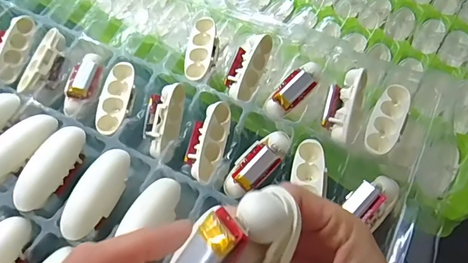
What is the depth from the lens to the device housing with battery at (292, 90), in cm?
31.0
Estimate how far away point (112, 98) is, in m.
0.319
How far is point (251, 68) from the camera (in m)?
0.319
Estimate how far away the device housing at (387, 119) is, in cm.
29.0
